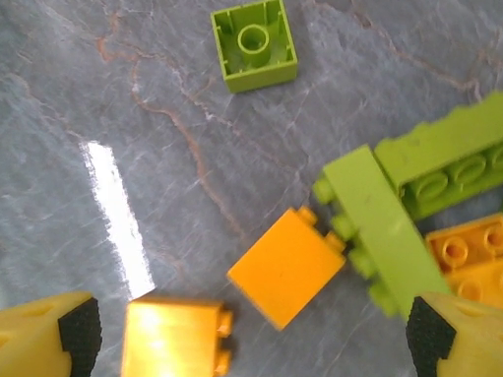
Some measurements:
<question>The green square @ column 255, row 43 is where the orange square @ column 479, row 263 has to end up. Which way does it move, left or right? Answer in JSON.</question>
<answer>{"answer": "left"}</answer>
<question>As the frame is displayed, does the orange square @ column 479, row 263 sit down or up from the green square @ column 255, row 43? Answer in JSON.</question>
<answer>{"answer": "down"}</answer>
